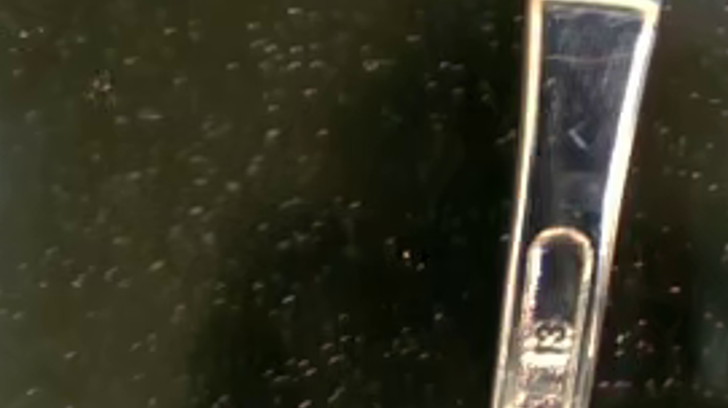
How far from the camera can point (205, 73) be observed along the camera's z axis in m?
0.115

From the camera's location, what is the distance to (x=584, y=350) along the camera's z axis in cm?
10.6

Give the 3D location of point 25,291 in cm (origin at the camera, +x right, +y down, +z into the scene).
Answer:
(-4.6, 1.2, 12.4)

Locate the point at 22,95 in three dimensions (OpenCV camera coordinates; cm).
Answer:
(-4.4, -1.4, 12.0)

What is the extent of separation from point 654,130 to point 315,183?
1.72 inches

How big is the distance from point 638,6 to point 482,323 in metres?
0.044

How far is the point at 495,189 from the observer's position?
0.111m

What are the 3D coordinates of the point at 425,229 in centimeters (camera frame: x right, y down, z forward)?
(0.8, 0.3, 11.3)

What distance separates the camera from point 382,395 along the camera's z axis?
117 mm

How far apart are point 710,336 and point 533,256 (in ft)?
0.089

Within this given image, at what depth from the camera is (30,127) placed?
0.394 feet

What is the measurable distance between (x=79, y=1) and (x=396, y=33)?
41 millimetres

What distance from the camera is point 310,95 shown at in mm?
113

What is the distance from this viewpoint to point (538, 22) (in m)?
0.102

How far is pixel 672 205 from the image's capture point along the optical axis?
0.108 metres

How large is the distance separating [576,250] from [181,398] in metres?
0.058

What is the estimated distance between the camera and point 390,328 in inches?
4.56
